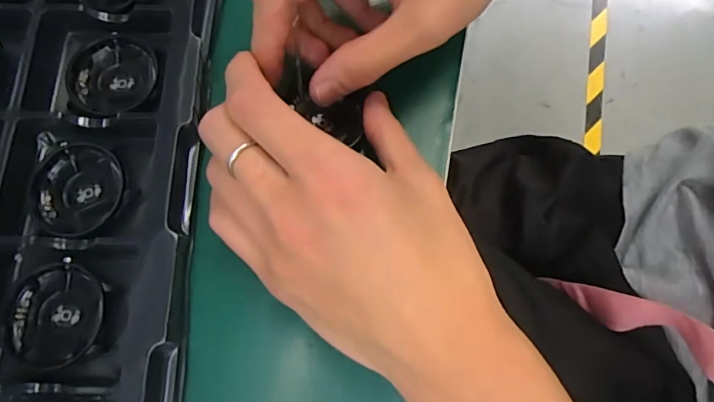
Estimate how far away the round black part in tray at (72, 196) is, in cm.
21.3
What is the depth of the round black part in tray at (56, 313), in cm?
19.7
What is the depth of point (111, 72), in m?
0.227
